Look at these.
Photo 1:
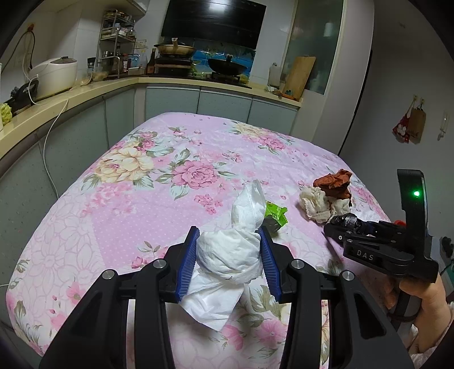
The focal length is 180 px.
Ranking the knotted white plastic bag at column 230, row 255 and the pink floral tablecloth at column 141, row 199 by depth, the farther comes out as the pink floral tablecloth.
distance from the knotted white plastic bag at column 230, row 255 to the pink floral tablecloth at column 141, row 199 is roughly 163 mm
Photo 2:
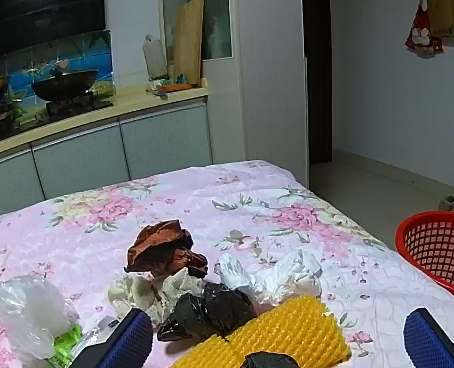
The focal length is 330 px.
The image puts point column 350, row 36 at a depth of 2210 mm.
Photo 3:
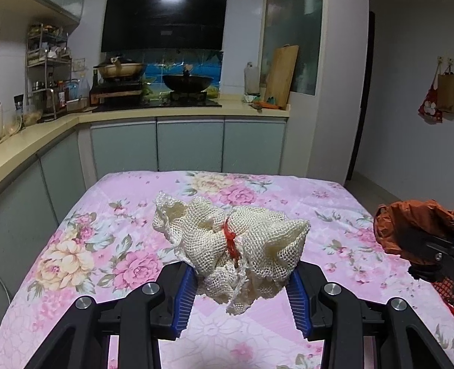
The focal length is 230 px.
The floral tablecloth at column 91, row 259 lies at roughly 297 mm from the camera.
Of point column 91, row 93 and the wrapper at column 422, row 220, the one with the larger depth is point column 91, row 93.
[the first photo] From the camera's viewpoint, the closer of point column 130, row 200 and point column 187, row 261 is point column 187, row 261.
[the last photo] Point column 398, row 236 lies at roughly 138 mm from the camera.
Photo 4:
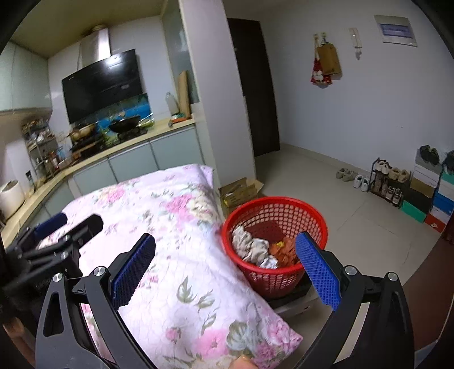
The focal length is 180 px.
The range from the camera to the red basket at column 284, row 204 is 396 mm.
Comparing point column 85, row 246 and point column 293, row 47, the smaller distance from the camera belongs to point column 85, row 246.
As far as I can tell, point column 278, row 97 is 2157 mm from the camera.
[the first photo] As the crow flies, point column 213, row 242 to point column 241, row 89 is 1185 mm.
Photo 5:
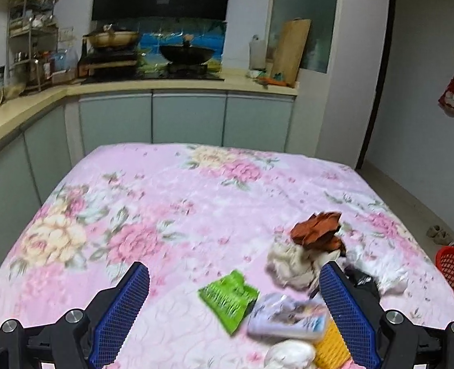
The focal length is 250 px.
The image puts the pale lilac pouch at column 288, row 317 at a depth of 200 mm.
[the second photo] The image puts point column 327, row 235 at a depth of 377 mm.
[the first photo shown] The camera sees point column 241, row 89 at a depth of 1047 mm.
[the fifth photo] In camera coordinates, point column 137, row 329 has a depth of 203 mm.
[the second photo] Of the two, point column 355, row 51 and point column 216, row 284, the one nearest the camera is point column 216, row 284.
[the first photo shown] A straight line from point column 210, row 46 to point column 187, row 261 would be 1757 mm long.
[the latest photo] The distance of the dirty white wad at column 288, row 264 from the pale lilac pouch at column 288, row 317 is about 75 mm.
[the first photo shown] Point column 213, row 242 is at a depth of 99 mm.
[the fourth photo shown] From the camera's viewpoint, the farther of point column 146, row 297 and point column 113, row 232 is point column 113, row 232.
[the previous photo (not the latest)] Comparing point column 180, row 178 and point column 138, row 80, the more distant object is point column 138, row 80.
